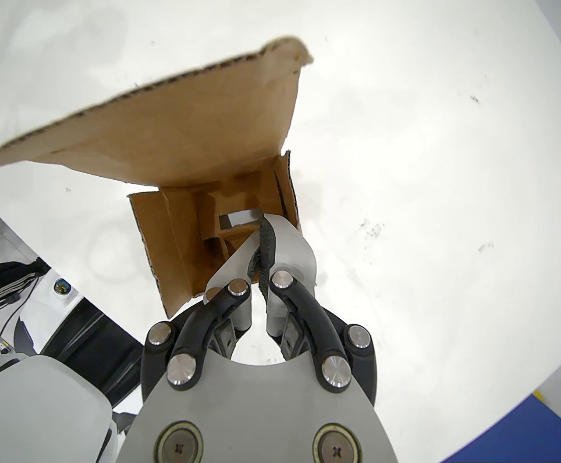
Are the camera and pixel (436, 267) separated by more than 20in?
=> no
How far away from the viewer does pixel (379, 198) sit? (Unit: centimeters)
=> 21.3cm
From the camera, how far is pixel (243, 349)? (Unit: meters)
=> 0.253m
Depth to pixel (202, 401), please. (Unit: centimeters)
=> 5.5cm
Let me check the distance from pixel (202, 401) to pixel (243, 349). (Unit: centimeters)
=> 22.0cm
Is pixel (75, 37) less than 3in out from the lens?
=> no
